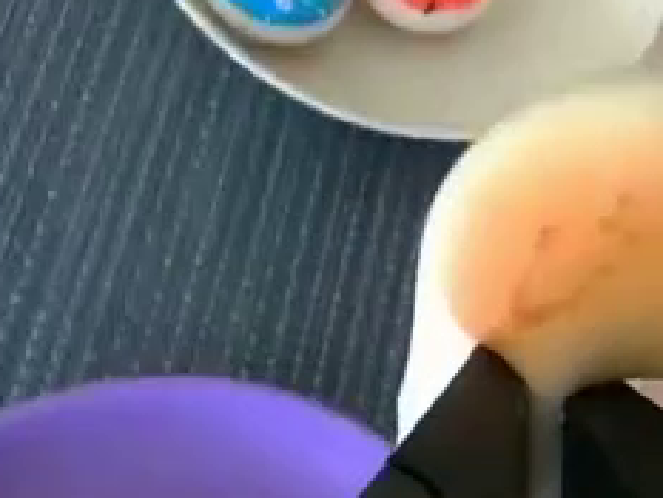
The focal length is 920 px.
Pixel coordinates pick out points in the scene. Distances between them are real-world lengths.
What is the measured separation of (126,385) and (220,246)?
0.189 ft

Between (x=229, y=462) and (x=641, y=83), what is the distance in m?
0.196

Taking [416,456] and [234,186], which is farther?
[234,186]

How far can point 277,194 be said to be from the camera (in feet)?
0.980

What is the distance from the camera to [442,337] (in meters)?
0.106

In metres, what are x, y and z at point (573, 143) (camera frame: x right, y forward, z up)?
(0.025, 0.094, 0.011)

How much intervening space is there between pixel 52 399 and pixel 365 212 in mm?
112

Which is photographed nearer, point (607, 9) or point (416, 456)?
point (416, 456)

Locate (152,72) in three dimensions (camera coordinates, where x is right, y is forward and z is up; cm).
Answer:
(-5.5, 30.0, 5.6)

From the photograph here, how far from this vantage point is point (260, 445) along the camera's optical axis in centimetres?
26.1

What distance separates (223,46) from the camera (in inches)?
11.28

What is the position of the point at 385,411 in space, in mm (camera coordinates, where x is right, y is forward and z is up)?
(18, 288, -50)

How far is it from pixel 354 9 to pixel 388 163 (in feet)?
0.176

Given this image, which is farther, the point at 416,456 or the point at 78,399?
the point at 78,399

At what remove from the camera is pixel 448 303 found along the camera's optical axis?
0.338 ft

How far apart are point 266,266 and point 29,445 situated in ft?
0.274

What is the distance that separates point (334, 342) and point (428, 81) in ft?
0.311

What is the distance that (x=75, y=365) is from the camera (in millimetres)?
271

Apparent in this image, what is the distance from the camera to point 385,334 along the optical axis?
294mm

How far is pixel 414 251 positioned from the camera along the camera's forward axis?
0.999 feet

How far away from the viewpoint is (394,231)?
1.001ft
